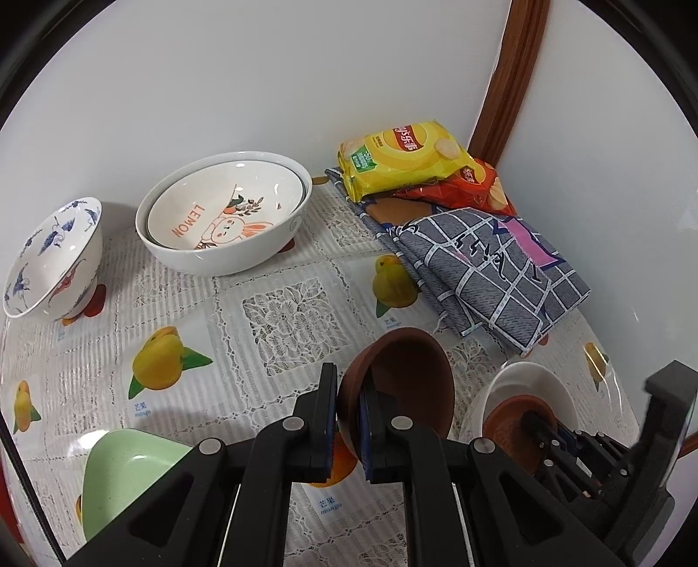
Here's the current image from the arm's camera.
Q: Do you have the dark brown bowl in sight? Reply YES or NO.
A: YES
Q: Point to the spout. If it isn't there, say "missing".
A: missing
Q: Where in the image can you see a red chip bag? If it isn't there, say "missing".
A: [471, 188]
Q: Point to a fruit-print tablecloth, then give the depth in millimetres. If it isn't there, say "missing".
A: [279, 314], 241 millimeters
